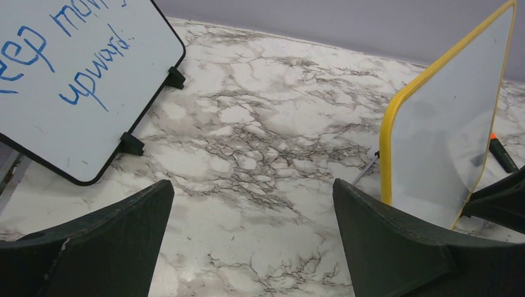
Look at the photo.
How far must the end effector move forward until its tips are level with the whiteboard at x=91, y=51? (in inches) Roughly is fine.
That'd be 9 inches.
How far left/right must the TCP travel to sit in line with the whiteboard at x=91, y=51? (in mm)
Looks like 211 millimetres to the left.
